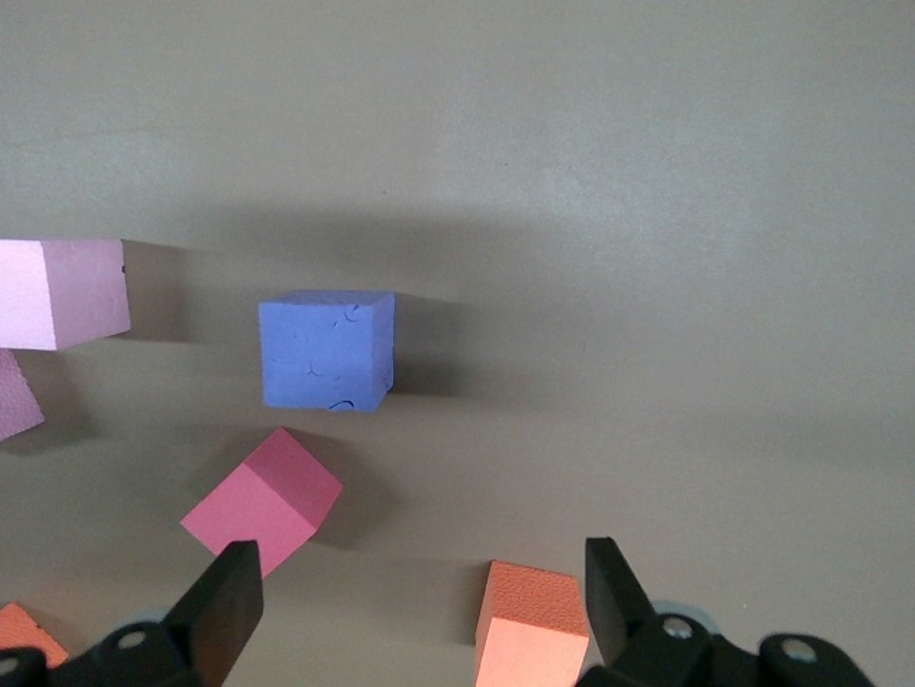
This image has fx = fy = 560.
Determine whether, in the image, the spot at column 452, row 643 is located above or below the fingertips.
below
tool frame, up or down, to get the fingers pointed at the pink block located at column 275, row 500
down
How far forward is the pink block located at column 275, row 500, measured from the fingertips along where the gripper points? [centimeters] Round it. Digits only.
15
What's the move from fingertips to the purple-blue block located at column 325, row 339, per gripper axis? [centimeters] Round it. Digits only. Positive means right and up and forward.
-6, 5, 14
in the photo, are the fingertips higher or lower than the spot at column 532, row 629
higher
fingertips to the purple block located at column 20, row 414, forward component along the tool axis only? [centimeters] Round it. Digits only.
20
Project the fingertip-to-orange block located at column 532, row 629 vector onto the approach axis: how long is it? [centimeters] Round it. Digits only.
15
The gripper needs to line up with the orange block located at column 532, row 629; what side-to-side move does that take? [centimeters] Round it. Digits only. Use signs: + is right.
6
